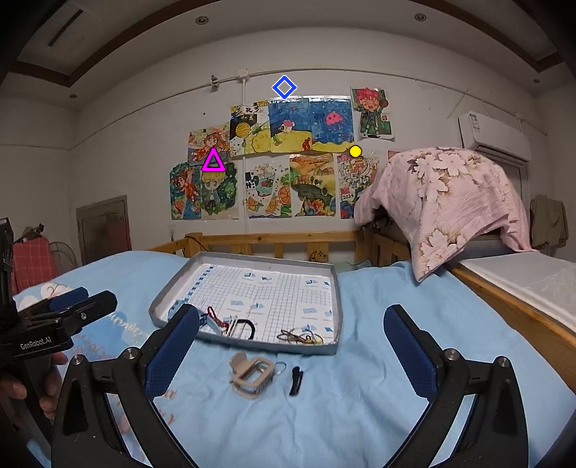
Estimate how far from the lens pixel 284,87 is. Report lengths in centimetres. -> 114.1 cm
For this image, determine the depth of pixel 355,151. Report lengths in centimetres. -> 117.6 cm
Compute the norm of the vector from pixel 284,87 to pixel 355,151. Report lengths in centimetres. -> 60.6 cm
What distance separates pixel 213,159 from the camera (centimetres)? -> 125.8 cm
